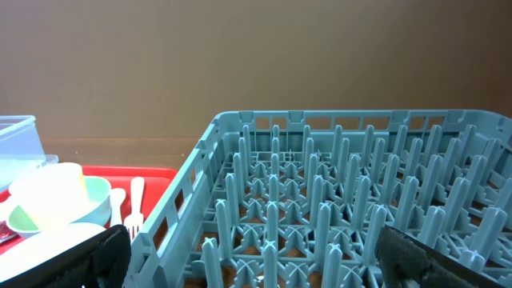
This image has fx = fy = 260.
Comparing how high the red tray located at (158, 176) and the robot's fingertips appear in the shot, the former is higher.
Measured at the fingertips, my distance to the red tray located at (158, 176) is 42.6cm.
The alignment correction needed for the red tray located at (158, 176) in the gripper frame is 17.9cm left and 18.5cm down.
